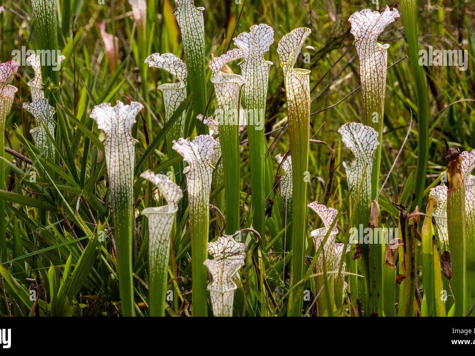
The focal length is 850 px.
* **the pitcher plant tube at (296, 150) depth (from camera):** 143 centimeters
